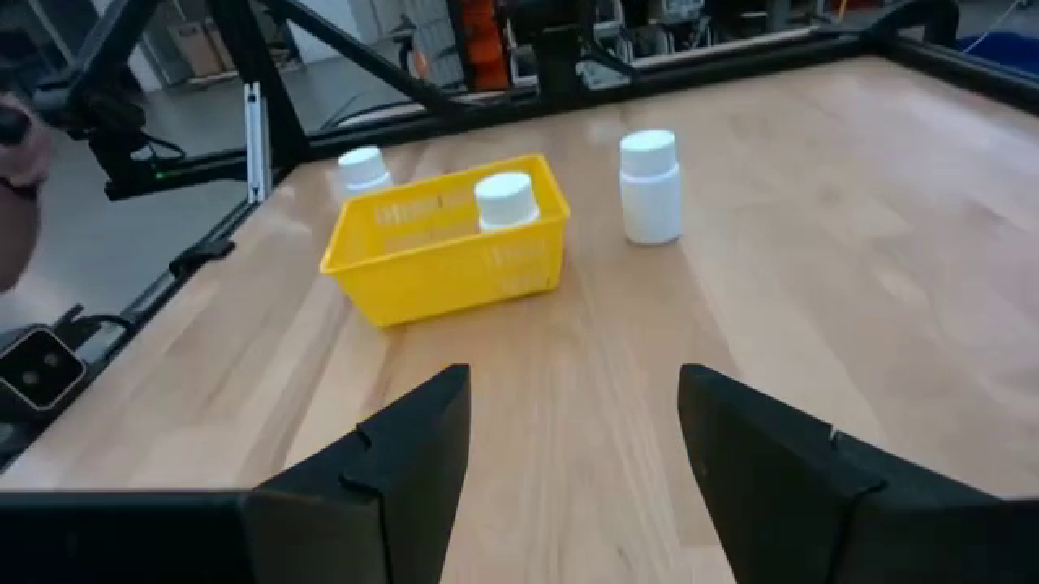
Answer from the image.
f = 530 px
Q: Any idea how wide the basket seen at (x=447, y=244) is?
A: Probably around 0.149 m.
